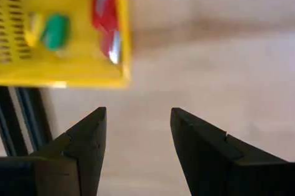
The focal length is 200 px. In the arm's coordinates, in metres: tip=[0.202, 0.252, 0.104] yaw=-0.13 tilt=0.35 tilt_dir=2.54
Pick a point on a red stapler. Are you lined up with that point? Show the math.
Red stapler: at (105, 19)
Going straight down, the gripper lands at: (161, 86)
Offset right in the picture ~ -0.052 m
Offset up in the picture ~ 0.064 m
Picture right, in the arm's axes = (cos(yaw), sin(yaw)) = (cos(-0.13), sin(-0.13)) = (0.992, -0.130)
Picture up, in the arm's axes = (-sin(yaw), cos(yaw)) = (0.130, 0.992)
Move = offset right * picture right + offset up * picture up = -0.052 * (0.992, -0.130) + 0.064 * (0.130, 0.992) = (-0.043, 0.070) m
Target = tip + move = (0.202, 0.252) + (-0.043, 0.070) = (0.159, 0.322) m
Distance to move = sqrt((-0.043)**2 + 0.070**2) = 0.082 m
Lined up (within 0.02 m)? 0.082 >= 0.02, so no
